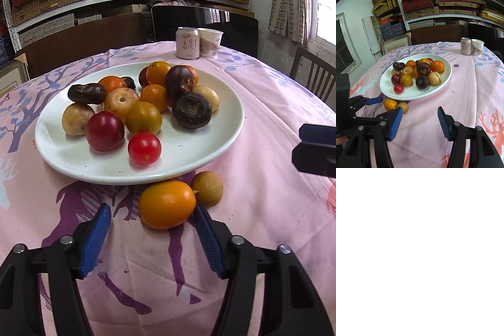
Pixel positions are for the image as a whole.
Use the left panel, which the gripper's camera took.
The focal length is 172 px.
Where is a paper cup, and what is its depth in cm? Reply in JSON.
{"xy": [210, 42], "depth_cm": 35.2}
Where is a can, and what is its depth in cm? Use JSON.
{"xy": [187, 43], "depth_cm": 35.1}
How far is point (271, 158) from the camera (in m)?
0.16
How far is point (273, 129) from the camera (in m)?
0.19
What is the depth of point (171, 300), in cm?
8.9
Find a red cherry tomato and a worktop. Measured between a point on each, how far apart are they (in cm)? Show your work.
Red cherry tomato: pixel (144, 148), depth ≈ 13.9 cm
Worktop: pixel (265, 204), depth ≈ 12.8 cm
Offset across the image ≈ 11.9 cm
Depth offset = 13.9 − 12.8 = 1.1 cm
Distance = √(offset across the image² + depth offset²) = √(11.9² + 1.1²) = 12.0 cm
